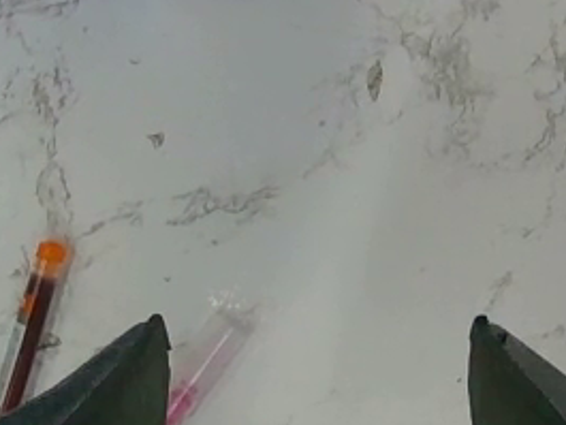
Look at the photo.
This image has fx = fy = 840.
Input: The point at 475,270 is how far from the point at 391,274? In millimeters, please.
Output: 33 mm
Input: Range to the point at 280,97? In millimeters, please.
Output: 300 mm
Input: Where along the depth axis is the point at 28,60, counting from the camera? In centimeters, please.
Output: 28.8 cm
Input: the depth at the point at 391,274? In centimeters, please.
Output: 31.2 cm
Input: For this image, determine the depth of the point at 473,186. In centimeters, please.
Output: 31.2 cm
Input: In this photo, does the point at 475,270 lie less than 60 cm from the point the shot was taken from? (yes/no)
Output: yes
